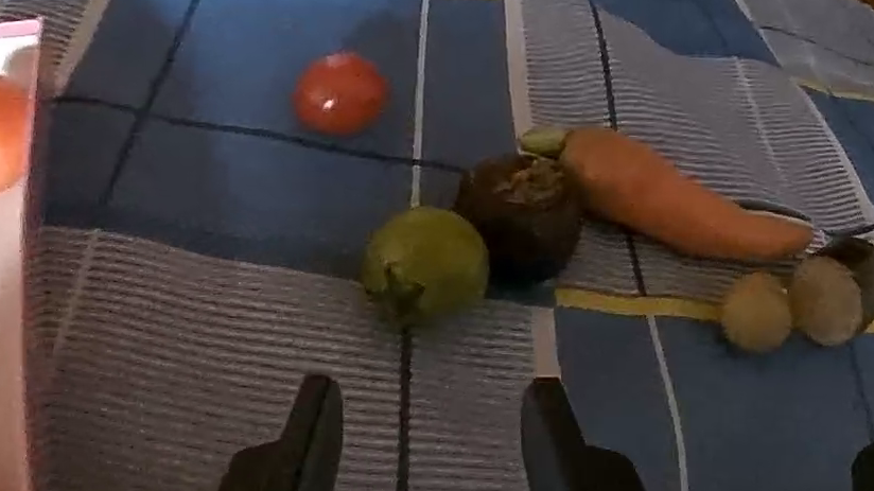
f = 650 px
If this photo were turned upside down, would the green fruit near (424,261) show up to the right or left of the carrot?

right

If only the right half of the picture were kept, would the carrot be cropped out?

no

Calling sorted(objects, key=lambda o: o.y) on pixel coordinates with y pointing down, which is first, the green fruit near (424,261) or the carrot?

the carrot

